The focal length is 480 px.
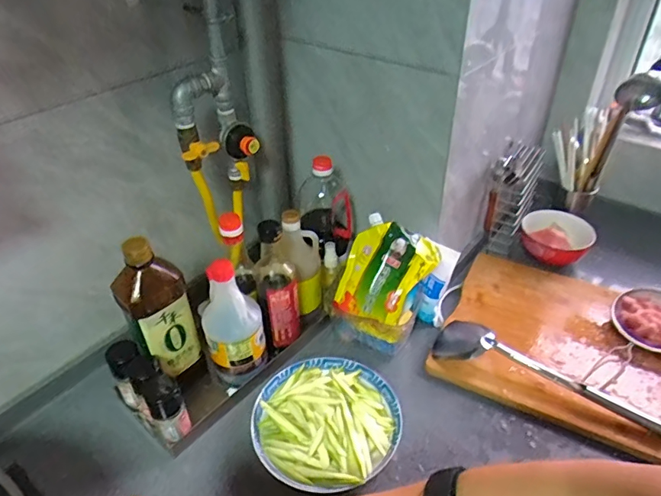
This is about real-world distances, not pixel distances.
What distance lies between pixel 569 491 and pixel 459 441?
1.319 feet

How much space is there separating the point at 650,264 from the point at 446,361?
639 millimetres

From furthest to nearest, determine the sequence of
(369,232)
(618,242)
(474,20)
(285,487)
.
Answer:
(474,20) > (618,242) > (369,232) > (285,487)

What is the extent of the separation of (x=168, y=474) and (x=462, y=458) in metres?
0.41

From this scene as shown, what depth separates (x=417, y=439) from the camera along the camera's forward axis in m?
0.69

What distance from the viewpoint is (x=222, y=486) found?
2.098 feet

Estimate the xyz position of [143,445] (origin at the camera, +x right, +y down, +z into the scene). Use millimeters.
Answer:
(-265, 280, 685)

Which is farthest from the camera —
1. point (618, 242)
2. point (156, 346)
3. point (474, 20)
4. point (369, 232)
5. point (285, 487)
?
point (474, 20)

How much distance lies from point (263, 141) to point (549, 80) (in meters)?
0.63

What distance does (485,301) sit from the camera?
2.863ft

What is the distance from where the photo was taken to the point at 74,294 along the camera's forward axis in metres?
0.72

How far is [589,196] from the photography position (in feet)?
3.36

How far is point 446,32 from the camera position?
64.2cm

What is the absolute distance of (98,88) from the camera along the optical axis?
0.65 m

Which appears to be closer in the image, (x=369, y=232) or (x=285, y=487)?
(x=285, y=487)

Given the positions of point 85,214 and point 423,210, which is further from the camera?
point 423,210

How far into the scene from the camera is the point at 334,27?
29.85 inches

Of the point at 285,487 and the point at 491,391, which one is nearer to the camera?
the point at 285,487

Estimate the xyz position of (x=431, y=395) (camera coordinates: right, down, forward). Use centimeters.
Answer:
(15.7, 22.9, 74.7)

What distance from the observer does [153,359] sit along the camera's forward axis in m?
0.68

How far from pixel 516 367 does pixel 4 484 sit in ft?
2.19

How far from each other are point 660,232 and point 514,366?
22.64 inches

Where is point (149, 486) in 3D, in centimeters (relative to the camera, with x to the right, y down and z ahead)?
(-24.1, 31.9, 64.5)
